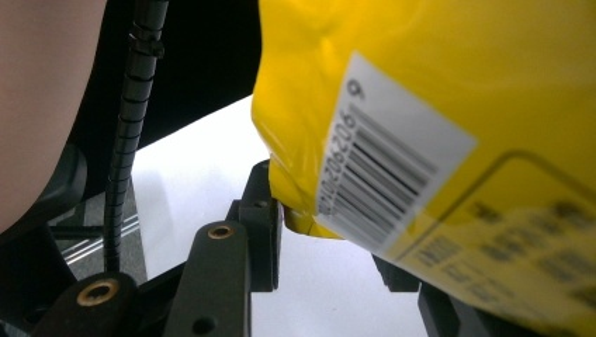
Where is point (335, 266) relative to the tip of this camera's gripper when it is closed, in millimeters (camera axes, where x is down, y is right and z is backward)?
(65, 19, -109)

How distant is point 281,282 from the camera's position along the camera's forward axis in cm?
22.3

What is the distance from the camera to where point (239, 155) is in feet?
1.06

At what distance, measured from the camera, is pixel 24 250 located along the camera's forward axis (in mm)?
248

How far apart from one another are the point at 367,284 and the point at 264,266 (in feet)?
0.48

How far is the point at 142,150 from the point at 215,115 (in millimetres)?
97

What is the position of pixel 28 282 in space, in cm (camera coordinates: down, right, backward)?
(9.9, -23.2, -26.2)

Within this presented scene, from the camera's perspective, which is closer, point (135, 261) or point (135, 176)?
point (135, 176)

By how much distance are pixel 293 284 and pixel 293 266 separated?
0.045 ft

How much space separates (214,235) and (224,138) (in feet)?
0.94

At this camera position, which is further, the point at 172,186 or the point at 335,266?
the point at 172,186

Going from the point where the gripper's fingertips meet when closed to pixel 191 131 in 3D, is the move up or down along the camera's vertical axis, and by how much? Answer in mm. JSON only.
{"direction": "up", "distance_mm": 51}

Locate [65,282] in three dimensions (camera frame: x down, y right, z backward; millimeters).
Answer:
(113, -227, -297)

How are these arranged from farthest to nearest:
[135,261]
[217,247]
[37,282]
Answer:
[135,261]
[37,282]
[217,247]

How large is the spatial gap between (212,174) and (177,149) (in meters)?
0.07

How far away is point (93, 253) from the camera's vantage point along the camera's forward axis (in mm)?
1130

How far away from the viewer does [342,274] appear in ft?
0.71

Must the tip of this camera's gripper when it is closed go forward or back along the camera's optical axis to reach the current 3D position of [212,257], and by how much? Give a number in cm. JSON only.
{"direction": "back", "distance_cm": 4.6}

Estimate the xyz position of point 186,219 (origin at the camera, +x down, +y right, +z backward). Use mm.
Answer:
(48, -103, -283)

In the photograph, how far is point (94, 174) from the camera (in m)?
1.13

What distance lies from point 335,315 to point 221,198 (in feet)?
0.49

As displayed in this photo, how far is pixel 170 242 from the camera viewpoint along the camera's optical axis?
0.886 feet

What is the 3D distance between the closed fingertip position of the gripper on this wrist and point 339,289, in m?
0.13

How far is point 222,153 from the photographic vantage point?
1.085 feet

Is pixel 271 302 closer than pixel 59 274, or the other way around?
pixel 271 302

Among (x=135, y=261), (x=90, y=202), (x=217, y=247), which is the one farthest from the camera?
(x=90, y=202)

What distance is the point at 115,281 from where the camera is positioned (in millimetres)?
60
